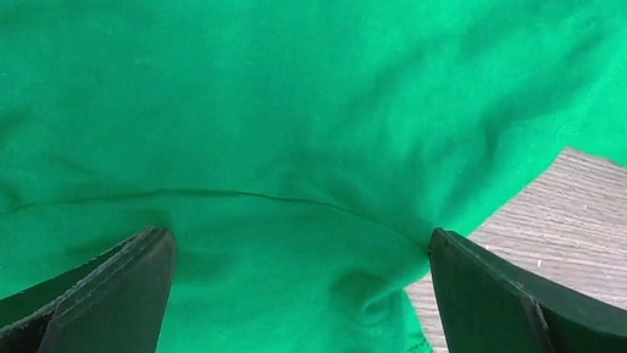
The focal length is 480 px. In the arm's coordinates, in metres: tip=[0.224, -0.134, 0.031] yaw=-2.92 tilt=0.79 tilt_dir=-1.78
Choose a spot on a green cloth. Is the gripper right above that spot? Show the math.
Green cloth: at (303, 78)
Where the gripper would land: (277, 227)
Error right in the picture ≈ 0.009 m
Error up in the picture ≈ 0.050 m
Picture right, in the arm's axes = (cos(yaw), sin(yaw)) = (cos(-2.92), sin(-2.92)) = (-0.976, -0.220)
Picture up, in the arm's axes = (-sin(yaw), cos(yaw)) = (0.220, -0.976)
Move = error right * picture right + error up * picture up = 0.009 * (-0.976, -0.220) + 0.050 * (0.220, -0.976) = (0.002, -0.051) m
Goal = tip + move = (0.224, -0.134) + (0.002, -0.051) = (0.226, -0.185) m
Length of the move = sqrt(0.002^2 + (-0.051)^2) = 0.051 m
Lined up (within 0.02 m)? 0.051 >= 0.02, so no
